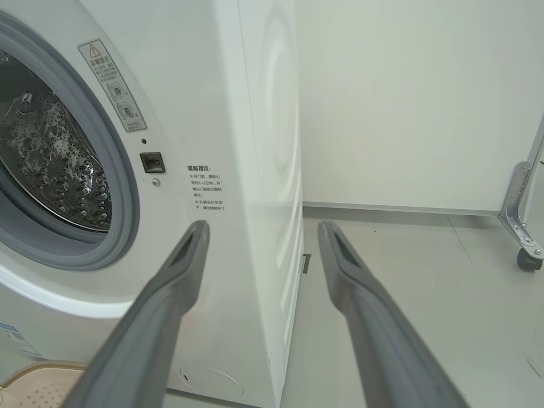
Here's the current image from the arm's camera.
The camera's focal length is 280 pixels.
The depth of the spot at 357,168 is 82.6 cm.
By my estimate, the spot at 144,381 is 5.1 cm from the camera.
By my estimate, the spot at 307,300 is 67.0 cm from the camera.
The distance of the spot at 144,381 from the spot at 25,102 is about 53.9 cm.
The z-distance from the camera to the spot at 251,105 is 24.7 cm.
Relative to the camera, the spot at 25,102 sits at a depth of 40.0 cm.
The depth of the spot at 87,233 is 41.9 cm.
